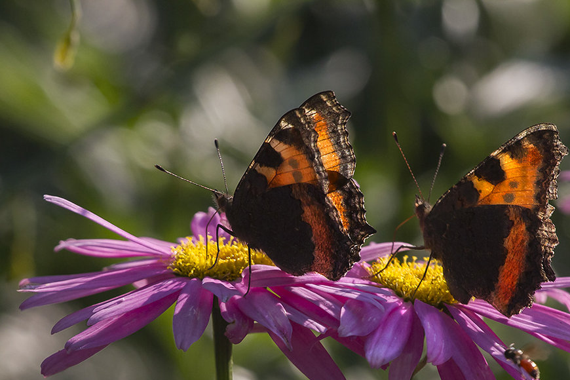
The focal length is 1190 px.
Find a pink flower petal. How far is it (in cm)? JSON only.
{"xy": [101, 221], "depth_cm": 18.8}
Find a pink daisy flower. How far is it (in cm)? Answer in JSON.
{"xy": [443, 331], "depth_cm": 17.2}
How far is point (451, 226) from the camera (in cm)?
19.8
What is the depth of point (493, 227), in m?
0.194
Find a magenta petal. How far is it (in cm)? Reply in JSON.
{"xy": [84, 284], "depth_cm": 18.0}
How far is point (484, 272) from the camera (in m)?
0.187
